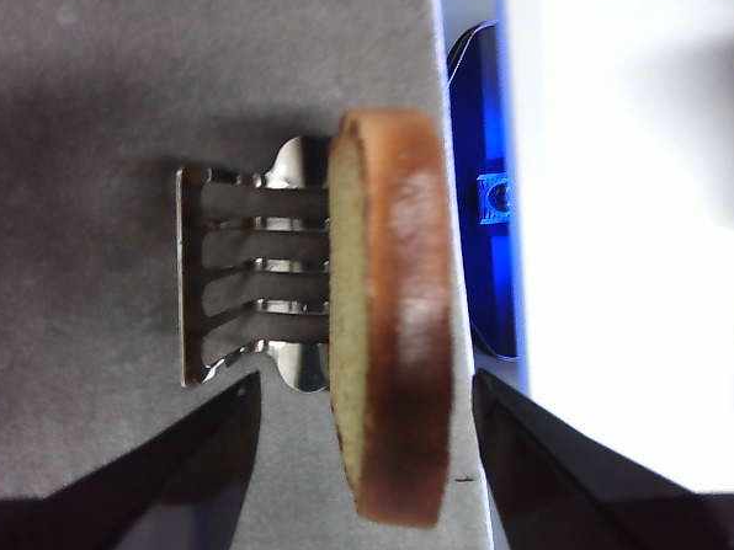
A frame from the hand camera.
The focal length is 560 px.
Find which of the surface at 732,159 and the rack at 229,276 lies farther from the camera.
It's the surface at 732,159.
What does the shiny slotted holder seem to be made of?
Shiny metal
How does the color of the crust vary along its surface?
It is mottled, going from lighter tan at one end to darker brown along the rest.
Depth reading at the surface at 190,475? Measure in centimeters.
Looks like 9.1 centimeters.
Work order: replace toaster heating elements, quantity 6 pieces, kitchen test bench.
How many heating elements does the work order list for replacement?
6 pieces
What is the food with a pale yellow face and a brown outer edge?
Bread
